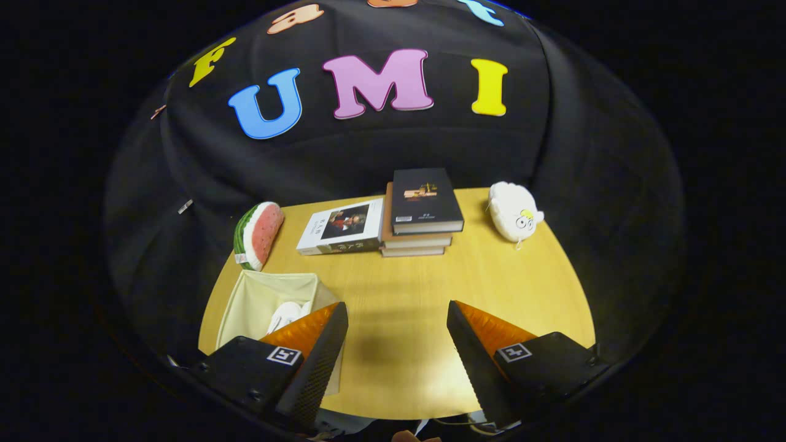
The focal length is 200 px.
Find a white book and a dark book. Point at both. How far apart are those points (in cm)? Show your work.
White book: pixel (341, 228), depth ≈ 55.9 cm
Dark book: pixel (425, 199), depth ≈ 52.2 cm
Gap in the image plane ≈ 24.8 cm
Depth gap = 55.9 - 52.2 = 3.7 cm
Distance = √(gap in the image plane² + depth gap²) = √(24.8² + 3.7²) = 25.1 cm
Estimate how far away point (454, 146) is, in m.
0.729
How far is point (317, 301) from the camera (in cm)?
29.4
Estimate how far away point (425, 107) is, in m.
0.603
